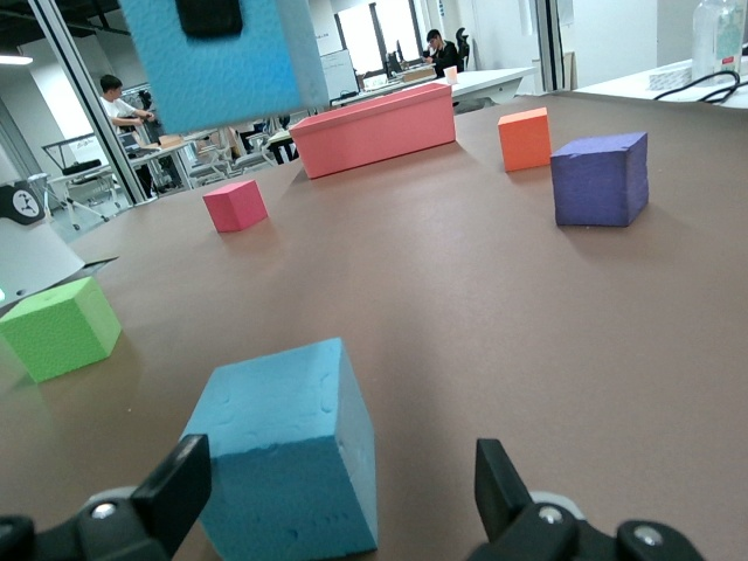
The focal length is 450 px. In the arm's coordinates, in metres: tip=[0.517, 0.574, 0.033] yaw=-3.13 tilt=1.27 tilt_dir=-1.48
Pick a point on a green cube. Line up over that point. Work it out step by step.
Green cube: pixel (61, 330)
Spot straight below the gripper: (347, 446)
Error right in the image: about -0.257 m
Error up in the image: about 0.199 m
Image right, in the arm's axes = (cos(yaw), sin(yaw)) = (cos(-3.13), sin(-3.13)) = (-1.000, -0.012)
Image up, in the arm's axes = (-sin(yaw), cos(yaw)) = (0.012, -1.000)
Move = error right * image right + error up * image up = -0.257 * (-1.000, -0.012) + 0.199 * (0.012, -1.000) = (0.259, -0.196) m
Target = tip + move = (0.517, 0.574) + (0.259, -0.196) = (0.776, 0.378) m
Length of the move = sqrt(0.259^2 + (-0.196)^2) = 0.325 m
Already lined up (within 0.02 m)? 0.325 >= 0.02, so no
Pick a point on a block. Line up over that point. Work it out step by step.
Block: pixel (601, 181)
Spot straight below the gripper: (347, 446)
Error right in the image: about 0.197 m
Error up in the image: about 0.231 m
Image right, in the arm's axes = (cos(yaw), sin(yaw)) = (cos(-3.13), sin(-3.13)) = (-1.000, -0.012)
Image up, in the arm's axes = (-sin(yaw), cos(yaw)) = (0.012, -1.000)
Move = error right * image right + error up * image up = 0.197 * (-1.000, -0.012) + 0.231 * (0.012, -1.000) = (-0.194, -0.233) m
Target = tip + move = (0.517, 0.574) + (-0.194, -0.233) = (0.323, 0.341) m
Length of the move = sqrt((-0.194)^2 + (-0.233)^2) = 0.303 m
Already lined up (within 0.02 m)? 0.303 >= 0.02, so no
